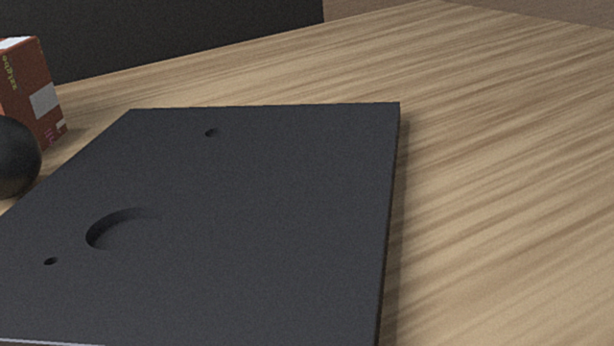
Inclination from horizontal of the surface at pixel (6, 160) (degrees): 78 deg
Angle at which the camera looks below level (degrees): 28 deg
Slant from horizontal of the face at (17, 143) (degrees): 65 deg
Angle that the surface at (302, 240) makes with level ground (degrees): 0 deg
